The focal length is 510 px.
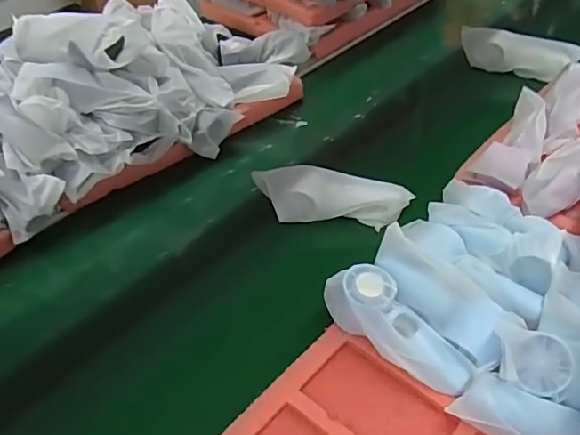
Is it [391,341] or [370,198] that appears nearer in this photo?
[391,341]

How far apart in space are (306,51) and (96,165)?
456mm

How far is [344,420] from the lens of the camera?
46.8 centimetres

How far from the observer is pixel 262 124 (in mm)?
871

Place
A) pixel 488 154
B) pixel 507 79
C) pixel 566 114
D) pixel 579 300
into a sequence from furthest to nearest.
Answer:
pixel 507 79 → pixel 566 114 → pixel 488 154 → pixel 579 300

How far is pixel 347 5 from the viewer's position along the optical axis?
0.996 metres

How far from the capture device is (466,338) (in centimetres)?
46.6

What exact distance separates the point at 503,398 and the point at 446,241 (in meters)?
0.185

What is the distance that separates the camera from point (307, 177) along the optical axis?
2.250ft

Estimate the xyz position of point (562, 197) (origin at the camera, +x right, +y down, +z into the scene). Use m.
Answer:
(0.337, -0.025, 0.605)

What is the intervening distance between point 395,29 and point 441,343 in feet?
3.287

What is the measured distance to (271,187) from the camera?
671mm

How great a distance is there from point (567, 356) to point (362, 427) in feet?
0.640

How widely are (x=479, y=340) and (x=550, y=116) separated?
40.8cm

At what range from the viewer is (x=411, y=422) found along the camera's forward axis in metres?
0.456

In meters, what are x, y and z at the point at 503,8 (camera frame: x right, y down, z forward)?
(0.886, -0.852, 2.110)

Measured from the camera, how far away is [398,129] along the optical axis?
1273 millimetres

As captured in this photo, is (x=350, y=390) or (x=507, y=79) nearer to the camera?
(x=350, y=390)

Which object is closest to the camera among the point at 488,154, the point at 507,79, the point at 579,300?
the point at 579,300

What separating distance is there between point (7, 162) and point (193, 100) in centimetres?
25.9

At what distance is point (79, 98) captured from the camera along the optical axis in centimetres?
72.2

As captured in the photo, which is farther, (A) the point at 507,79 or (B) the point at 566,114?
(A) the point at 507,79

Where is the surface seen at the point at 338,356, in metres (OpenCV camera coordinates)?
(0.051, 0.143, 0.512)
